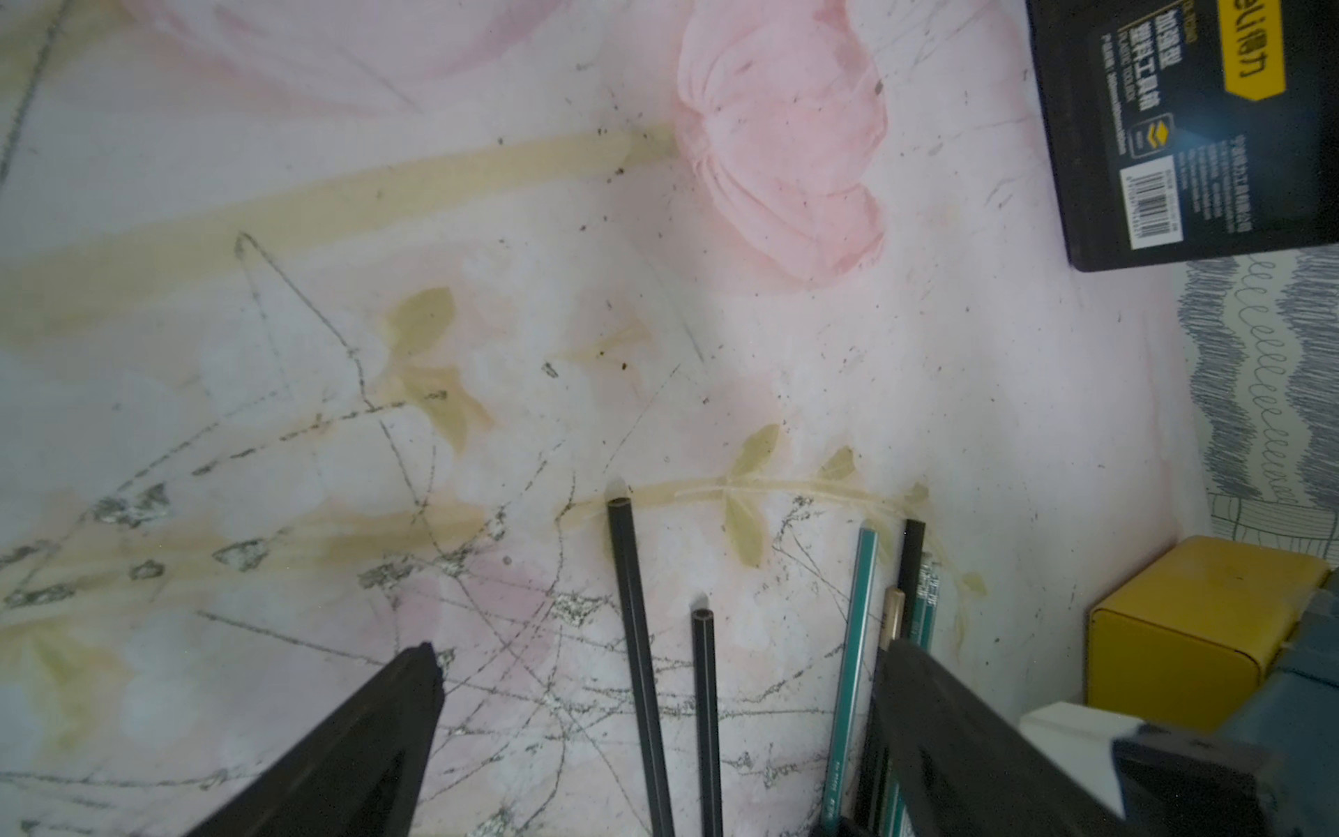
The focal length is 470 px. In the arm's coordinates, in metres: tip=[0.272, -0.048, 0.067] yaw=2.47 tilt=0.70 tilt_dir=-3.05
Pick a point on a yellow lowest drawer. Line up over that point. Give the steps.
Yellow lowest drawer: at (1188, 635)
Spot straight below the gripper: (572, 589)
Error right in the picture ~ 0.361 m
Error up in the picture ~ -0.078 m
Picture right, in the arm's axes = (cos(yaw), sin(yaw)) = (cos(2.47), sin(2.47)) = (-0.783, 0.622)
Picture up, in the arm's axes = (-sin(yaw), cos(yaw)) = (-0.622, -0.783)
Move = error right * picture right + error up * picture up = 0.361 * (-0.783, 0.622) + (-0.078) * (-0.622, -0.783) = (-0.234, 0.286) m
New position = tip + move = (0.272, -0.048) + (-0.234, 0.286) = (0.038, 0.238) m
Length of the move = sqrt((-0.234)**2 + 0.286**2) = 0.370 m
Lined up to begin with (within 0.02 m)? 0.370 >= 0.02, so no
